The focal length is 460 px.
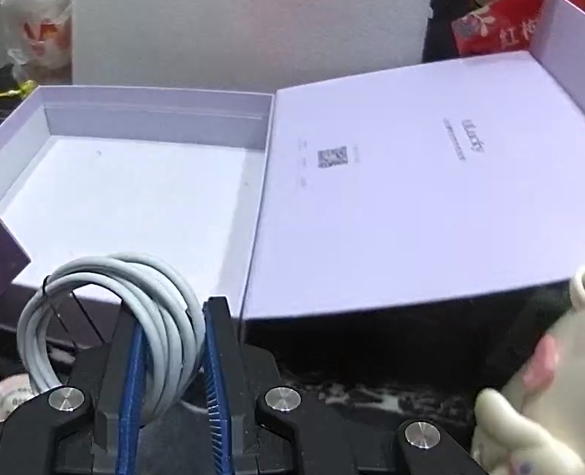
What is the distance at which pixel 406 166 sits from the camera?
0.830ft

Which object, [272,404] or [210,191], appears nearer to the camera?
[272,404]

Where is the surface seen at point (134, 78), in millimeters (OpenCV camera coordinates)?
(-149, -154, 404)

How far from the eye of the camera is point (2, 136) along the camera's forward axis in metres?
0.308

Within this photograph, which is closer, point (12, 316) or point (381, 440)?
point (381, 440)

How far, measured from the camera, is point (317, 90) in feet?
1.125

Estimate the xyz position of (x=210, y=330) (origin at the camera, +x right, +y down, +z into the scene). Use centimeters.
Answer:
(-1.9, 2.2, 10.6)

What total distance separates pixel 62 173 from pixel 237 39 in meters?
0.189

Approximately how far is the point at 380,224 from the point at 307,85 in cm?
17.2

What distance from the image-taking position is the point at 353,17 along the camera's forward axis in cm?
32.8

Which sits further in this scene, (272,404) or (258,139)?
(258,139)

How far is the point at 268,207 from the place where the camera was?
0.256 metres

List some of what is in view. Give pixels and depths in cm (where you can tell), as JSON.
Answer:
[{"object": "box", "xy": [152, 120], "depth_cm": 37.7}, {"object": "coiled white cable", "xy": [102, 298]}]

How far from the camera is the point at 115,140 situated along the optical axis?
389 millimetres

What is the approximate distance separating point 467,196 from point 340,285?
8.3 cm

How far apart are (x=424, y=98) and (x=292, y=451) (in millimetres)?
277

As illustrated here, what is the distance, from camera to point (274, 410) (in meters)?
0.078

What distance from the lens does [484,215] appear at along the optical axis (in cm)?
21.4
